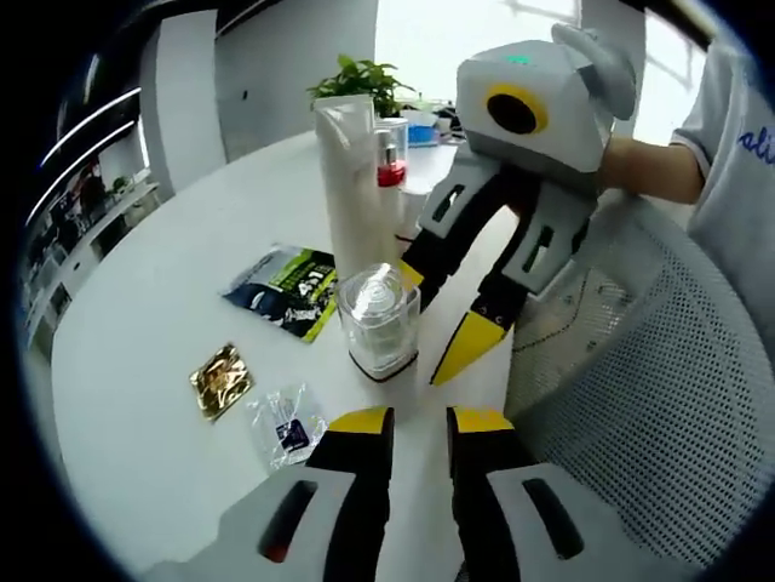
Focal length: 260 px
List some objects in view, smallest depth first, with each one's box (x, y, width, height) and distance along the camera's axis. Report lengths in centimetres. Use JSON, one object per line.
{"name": "white squeeze tube", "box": [314, 95, 83, 186], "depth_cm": 15.3}
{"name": "clear bottle", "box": [375, 118, 32, 146], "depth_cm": 15.4}
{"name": "clear plastic packet", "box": [245, 383, 83, 90], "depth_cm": 16.1}
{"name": "gold foil wrapper", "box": [190, 343, 63, 79], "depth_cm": 18.2}
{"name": "black green snack bag", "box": [223, 245, 114, 98], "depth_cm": 26.1}

